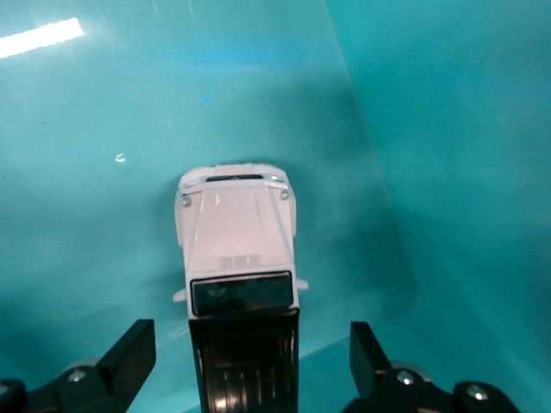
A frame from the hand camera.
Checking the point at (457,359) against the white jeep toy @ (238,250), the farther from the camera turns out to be the point at (457,359).
